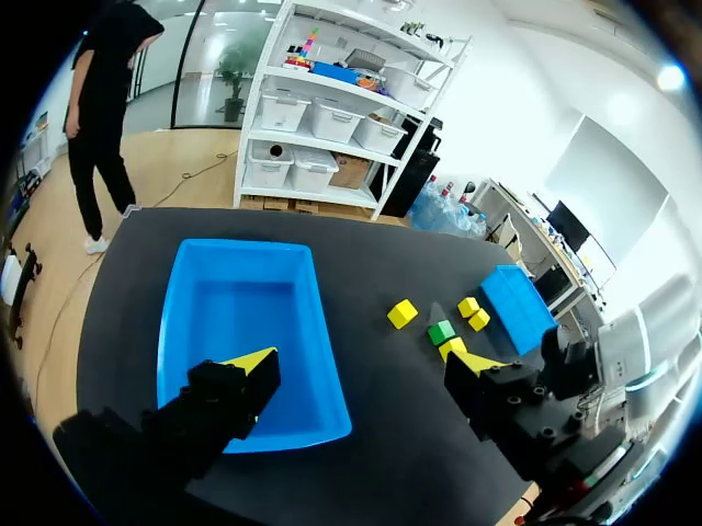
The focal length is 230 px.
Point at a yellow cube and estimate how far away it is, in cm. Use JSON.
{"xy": [403, 311], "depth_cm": 34.1}
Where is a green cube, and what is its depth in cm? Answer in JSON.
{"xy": [442, 331], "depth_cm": 34.6}
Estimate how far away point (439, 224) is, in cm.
186.1
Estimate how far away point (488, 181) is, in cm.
238.3
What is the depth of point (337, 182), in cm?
171.1
